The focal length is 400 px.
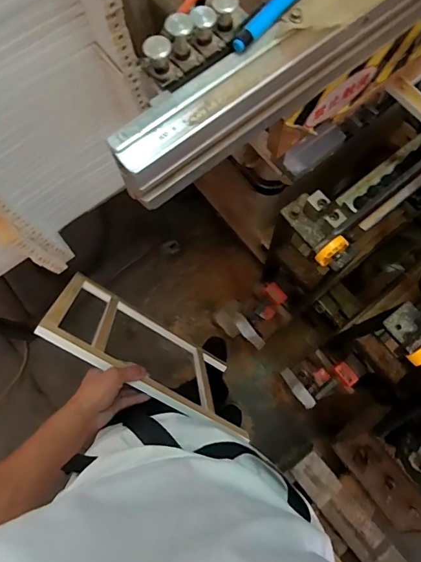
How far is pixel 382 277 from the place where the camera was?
149.9 cm

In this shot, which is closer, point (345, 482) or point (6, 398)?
point (345, 482)

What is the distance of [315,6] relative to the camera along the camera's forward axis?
12.19 inches

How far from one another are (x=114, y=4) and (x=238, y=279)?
1.186 m

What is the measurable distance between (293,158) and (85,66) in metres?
0.336

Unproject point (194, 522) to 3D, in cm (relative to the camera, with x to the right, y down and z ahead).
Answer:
(-1.1, 17.1, 29.0)

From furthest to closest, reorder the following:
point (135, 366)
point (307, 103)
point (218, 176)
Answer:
1. point (218, 176)
2. point (135, 366)
3. point (307, 103)

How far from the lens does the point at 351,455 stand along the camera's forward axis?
1.187 meters

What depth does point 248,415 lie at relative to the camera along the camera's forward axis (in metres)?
1.482

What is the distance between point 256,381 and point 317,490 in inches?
15.78

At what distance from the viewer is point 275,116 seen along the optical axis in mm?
372

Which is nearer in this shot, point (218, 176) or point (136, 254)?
point (218, 176)

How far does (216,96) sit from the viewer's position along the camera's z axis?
11.90 inches

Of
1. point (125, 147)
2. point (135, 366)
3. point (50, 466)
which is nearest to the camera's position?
point (125, 147)

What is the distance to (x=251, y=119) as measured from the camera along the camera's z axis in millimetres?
347

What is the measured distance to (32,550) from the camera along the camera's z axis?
243 mm

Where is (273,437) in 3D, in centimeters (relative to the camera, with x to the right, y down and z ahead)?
(22.4, 55.5, 143.9)

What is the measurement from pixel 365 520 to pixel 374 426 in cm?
36.7

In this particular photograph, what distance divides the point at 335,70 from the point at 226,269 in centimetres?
122.6

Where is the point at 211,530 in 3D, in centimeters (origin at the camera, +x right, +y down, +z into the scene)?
(0.1, 17.1, 28.1)

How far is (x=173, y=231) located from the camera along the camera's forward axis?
1.569m

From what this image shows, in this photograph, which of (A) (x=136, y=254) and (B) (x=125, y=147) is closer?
(B) (x=125, y=147)

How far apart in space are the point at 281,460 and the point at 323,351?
58.7 centimetres
